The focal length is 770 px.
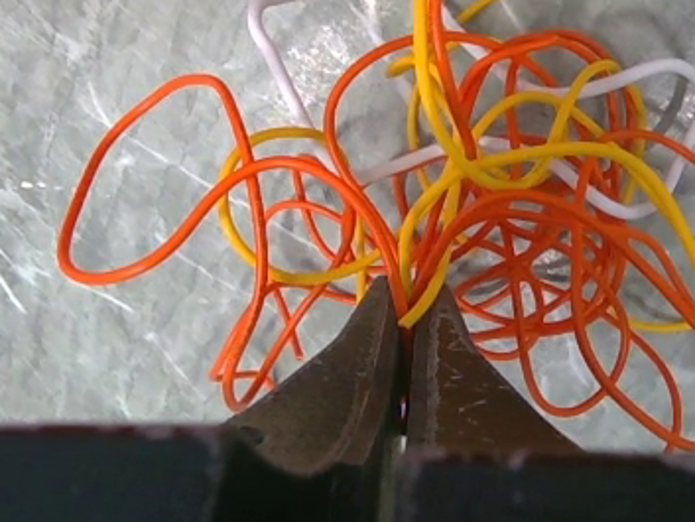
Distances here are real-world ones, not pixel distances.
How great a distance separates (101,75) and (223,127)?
33 millimetres

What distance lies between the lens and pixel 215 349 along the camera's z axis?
22.4 centimetres

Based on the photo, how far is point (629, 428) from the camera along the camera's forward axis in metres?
0.201

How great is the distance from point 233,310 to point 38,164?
6.4cm

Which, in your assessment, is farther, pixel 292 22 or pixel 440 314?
pixel 292 22

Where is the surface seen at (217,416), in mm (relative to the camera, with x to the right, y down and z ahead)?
(-37, 45, 234)

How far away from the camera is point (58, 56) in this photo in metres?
0.200

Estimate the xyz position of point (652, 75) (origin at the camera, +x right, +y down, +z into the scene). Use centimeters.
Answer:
(6.8, -4.1, 16.3)

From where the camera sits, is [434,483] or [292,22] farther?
[292,22]

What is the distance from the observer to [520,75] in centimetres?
16.7

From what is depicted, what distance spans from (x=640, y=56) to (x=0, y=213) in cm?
17.4

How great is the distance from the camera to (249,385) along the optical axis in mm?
225

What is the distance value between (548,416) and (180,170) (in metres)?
0.117

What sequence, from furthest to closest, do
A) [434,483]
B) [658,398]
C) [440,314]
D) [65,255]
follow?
[65,255]
[658,398]
[440,314]
[434,483]

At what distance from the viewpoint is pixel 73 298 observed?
0.229m

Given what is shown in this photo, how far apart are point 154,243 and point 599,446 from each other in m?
0.132

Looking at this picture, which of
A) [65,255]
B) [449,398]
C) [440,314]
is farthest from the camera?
[65,255]

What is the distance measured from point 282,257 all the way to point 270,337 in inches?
0.97

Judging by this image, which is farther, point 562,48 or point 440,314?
point 562,48

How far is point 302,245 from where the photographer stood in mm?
204

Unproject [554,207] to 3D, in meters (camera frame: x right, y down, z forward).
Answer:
(0.040, -0.010, 0.144)

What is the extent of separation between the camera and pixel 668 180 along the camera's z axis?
0.168m

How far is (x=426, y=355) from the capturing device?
104 mm
